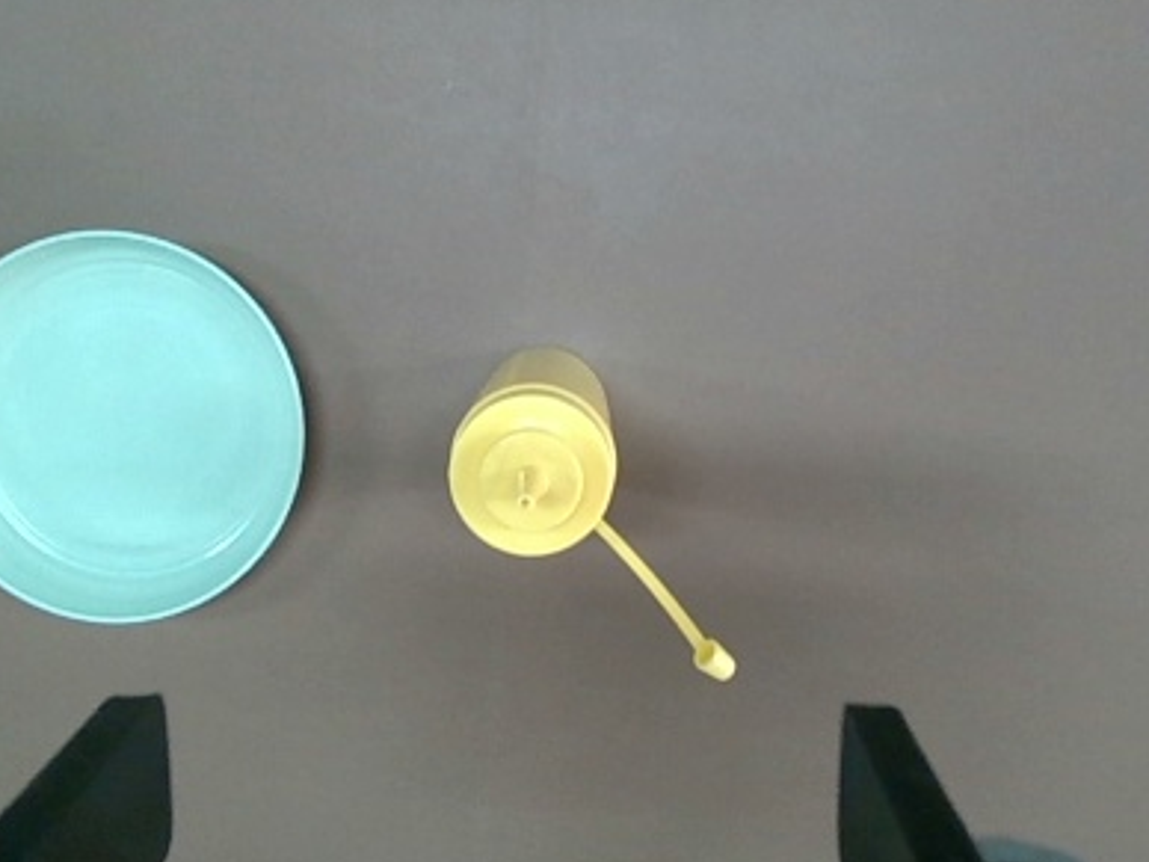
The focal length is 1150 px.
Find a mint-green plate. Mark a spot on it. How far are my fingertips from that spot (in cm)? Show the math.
Where the fingertips would meet: pixel (515, 733), depth ≈ 16.4 cm
Mint-green plate: pixel (105, 401), depth ≈ 58.8 cm
Forward = object depth − fingertip depth = 58.8 − 16.4 = 42.4 cm
Right of the fingertips ≈ -23.9 cm
Down from the fingertips ≈ -1.6 cm
Total distance = √(forward² + right² + down²) = √(42.4² + (-23.9)² + (-1.6)²) = 48.7 cm
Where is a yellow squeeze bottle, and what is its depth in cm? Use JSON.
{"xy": [534, 451], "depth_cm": 42.0}
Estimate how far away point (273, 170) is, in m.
0.58
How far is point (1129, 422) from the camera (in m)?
0.58
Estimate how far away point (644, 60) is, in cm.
57.6
